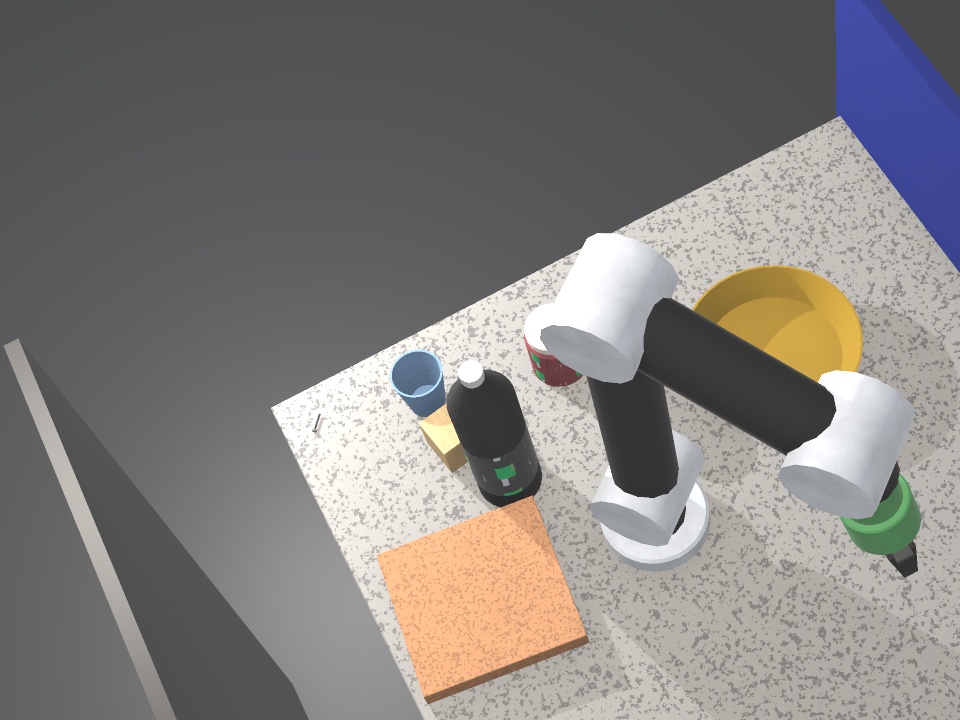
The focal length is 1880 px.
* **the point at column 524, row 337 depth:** 2.54 metres
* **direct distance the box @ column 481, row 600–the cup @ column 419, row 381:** 0.35 metres
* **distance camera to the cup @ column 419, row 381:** 2.62 metres
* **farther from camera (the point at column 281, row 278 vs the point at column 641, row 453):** The point at column 281, row 278
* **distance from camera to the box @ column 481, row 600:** 2.43 metres
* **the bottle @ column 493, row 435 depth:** 2.33 metres
